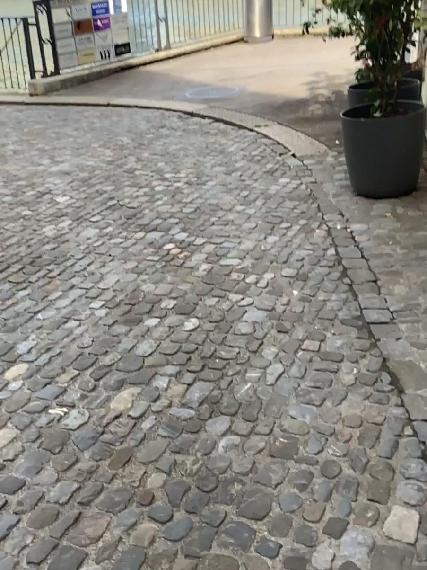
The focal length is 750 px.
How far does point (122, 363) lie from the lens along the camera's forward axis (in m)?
3.16

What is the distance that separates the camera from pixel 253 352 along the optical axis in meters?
3.23

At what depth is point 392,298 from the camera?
3.69m

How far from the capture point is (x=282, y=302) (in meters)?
3.70

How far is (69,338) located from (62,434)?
30.9 inches

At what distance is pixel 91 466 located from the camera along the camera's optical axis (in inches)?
98.6

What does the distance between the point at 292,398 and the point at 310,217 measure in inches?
87.0

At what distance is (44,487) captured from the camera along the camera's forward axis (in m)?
2.40

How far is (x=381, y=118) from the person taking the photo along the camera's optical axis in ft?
16.1

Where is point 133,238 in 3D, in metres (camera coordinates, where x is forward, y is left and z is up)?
(4.64, 0.50, 0.28)

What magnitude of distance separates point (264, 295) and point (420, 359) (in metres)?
0.93

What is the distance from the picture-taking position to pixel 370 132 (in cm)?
490

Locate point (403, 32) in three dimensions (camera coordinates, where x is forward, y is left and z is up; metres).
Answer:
(4.70, -1.16, 1.54)

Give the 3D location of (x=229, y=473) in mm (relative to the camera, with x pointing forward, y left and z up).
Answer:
(2458, -51, -613)

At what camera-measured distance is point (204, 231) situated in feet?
15.4
